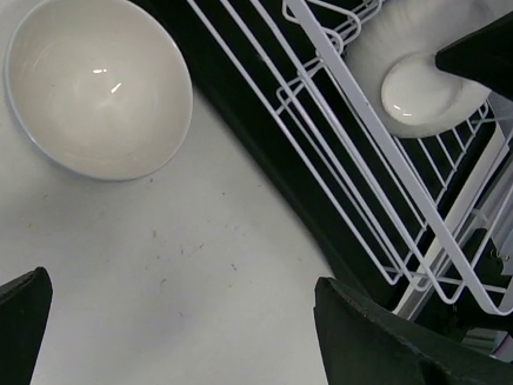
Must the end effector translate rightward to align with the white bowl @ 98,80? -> No.
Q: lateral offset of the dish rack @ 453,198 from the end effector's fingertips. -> The left/right displacement of the dish rack @ 453,198 relative to the tool tip is 27.1 cm to the right.
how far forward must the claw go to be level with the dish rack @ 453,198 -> To be level with the dish rack @ 453,198, the gripper must still advance 25.6 cm.
